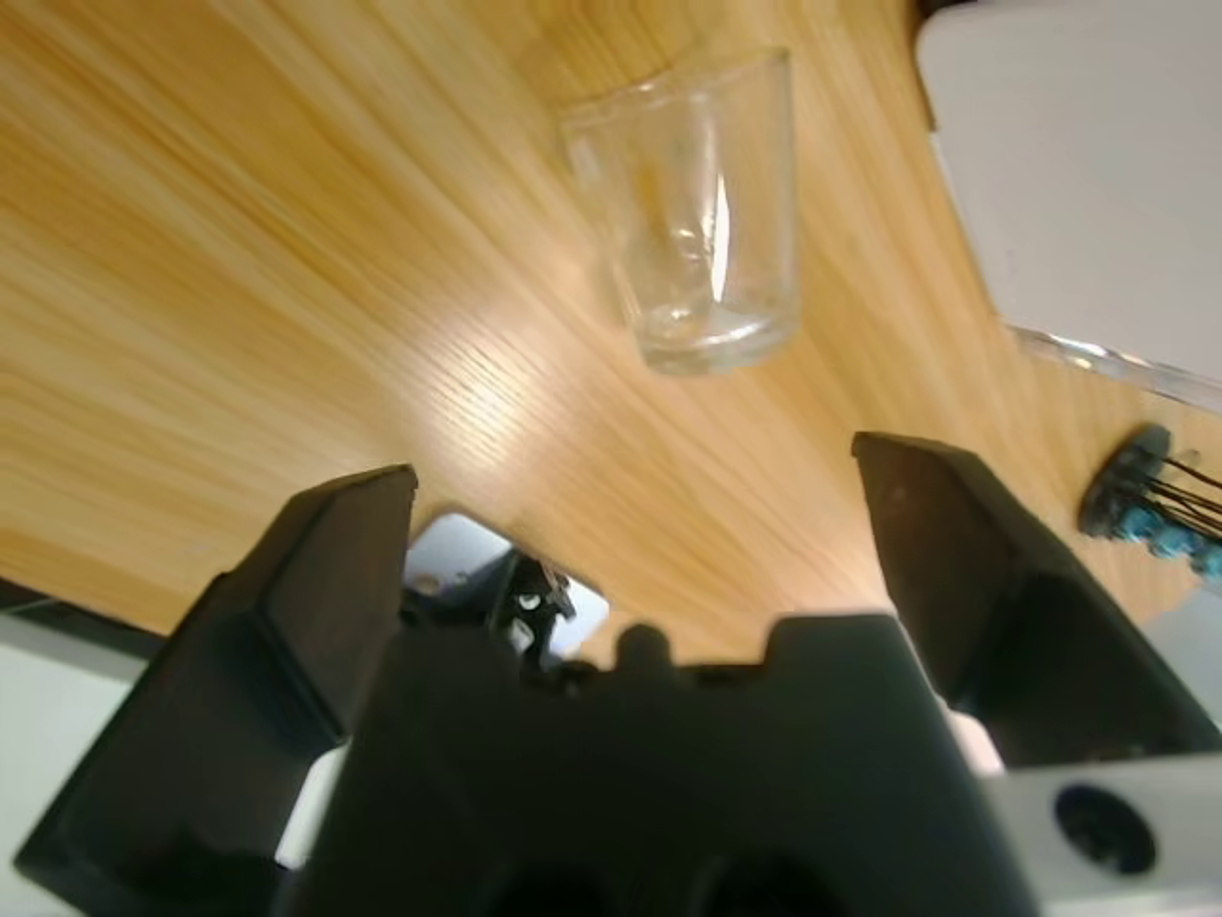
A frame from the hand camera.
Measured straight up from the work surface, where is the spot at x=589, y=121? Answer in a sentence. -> The spot at x=589, y=121 is 0.0 cm above the work surface.
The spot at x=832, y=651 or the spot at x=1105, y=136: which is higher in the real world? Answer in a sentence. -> The one that's higher is the spot at x=832, y=651.
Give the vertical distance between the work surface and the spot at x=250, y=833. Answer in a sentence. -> The spot at x=250, y=833 is 17.4 cm above the work surface.
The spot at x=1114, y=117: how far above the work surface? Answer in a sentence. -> Measured up from the work surface, the spot at x=1114, y=117 is at 8.2 cm.
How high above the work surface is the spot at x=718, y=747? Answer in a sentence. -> The spot at x=718, y=747 is 20.3 cm above the work surface.
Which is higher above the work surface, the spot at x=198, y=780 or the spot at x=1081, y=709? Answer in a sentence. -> Of the spot at x=198, y=780 and the spot at x=1081, y=709, the spot at x=1081, y=709 is higher.
